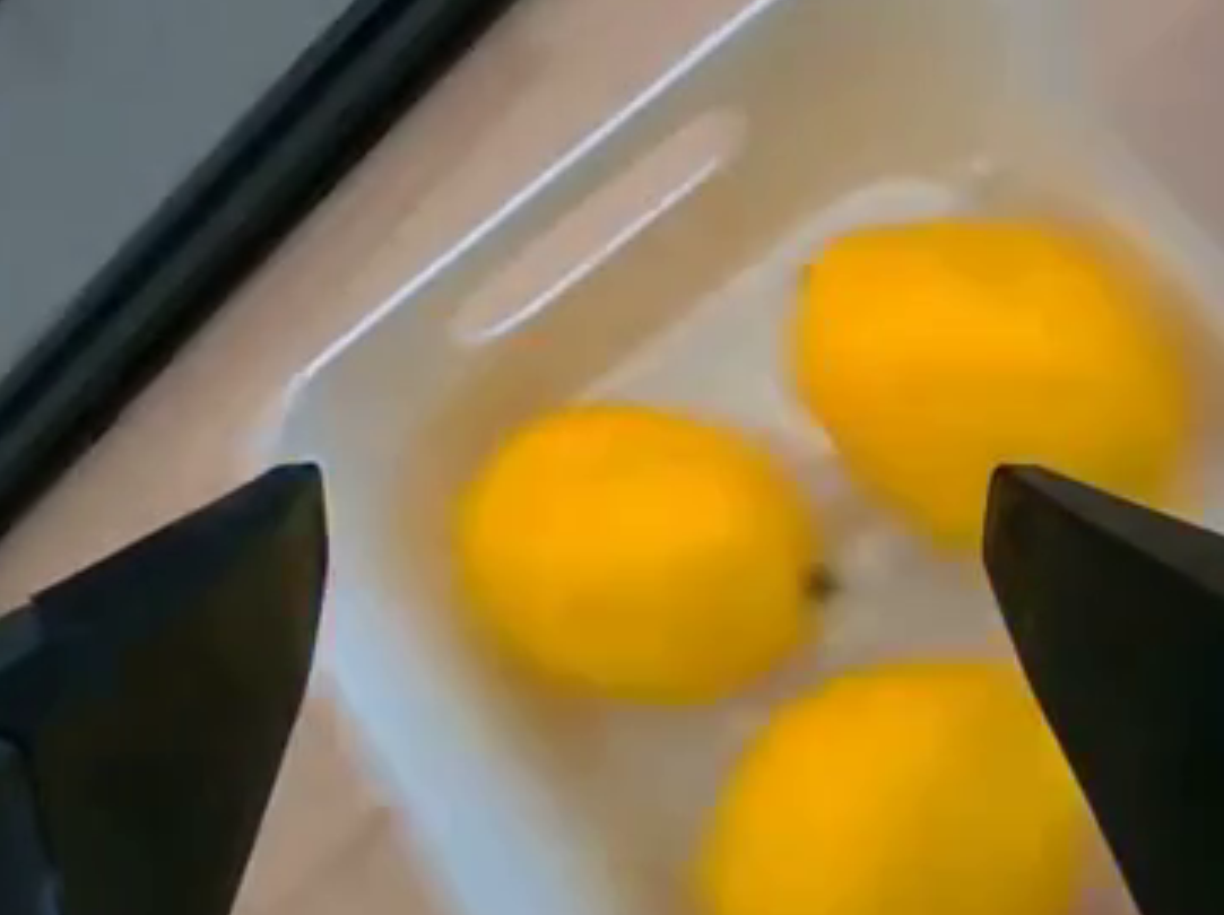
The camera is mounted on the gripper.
Prompt: Knock the yellow fruit at (632, 523) into the lemon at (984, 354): which way does the lemon go on camera, left or right?
a. left b. right
Response: b.

Prompt: If a level laser beam moves upward across the image from its bottom, which of the lemon or the yellow fruit at (632, 523) does it cross first?
a. the lemon b. the yellow fruit
Response: b.

Prompt: Working leftmost-first in the camera view, which should be grasped before the other, the yellow fruit at (632, 523) or the lemon?
a. the yellow fruit b. the lemon
Response: a.

Prompt: After applying np.flipud to the image, which would appear lower, the yellow fruit at (632, 523) or the lemon?
a. the yellow fruit b. the lemon
Response: b.

